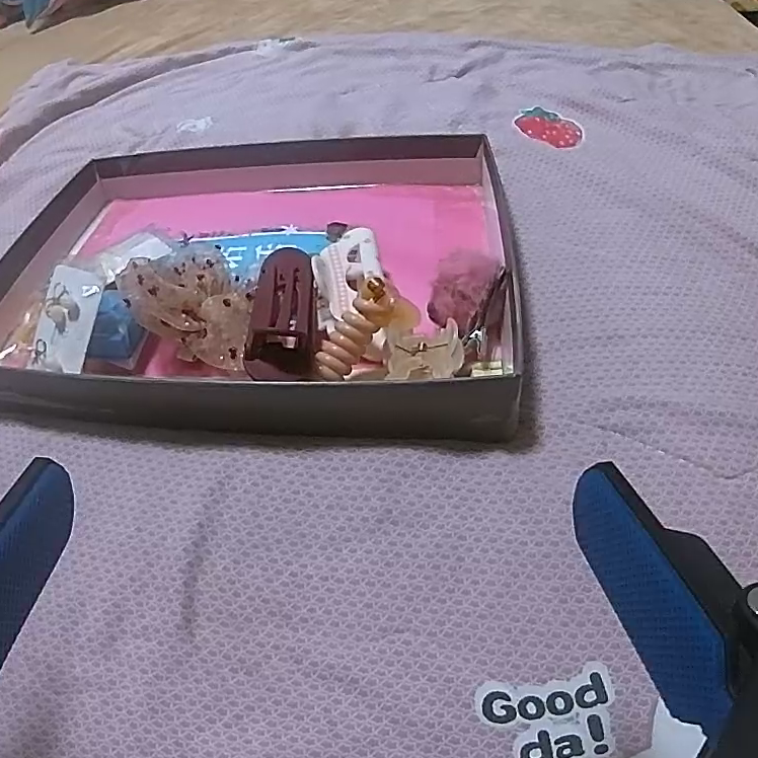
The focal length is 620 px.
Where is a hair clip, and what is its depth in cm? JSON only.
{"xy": [280, 316], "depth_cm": 30.4}
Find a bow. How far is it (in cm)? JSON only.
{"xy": [191, 299], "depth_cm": 31.6}
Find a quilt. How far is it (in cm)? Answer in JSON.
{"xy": [330, 646], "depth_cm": 20.1}
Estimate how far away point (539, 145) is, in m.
0.444
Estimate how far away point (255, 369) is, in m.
0.269
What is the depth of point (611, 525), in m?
0.095
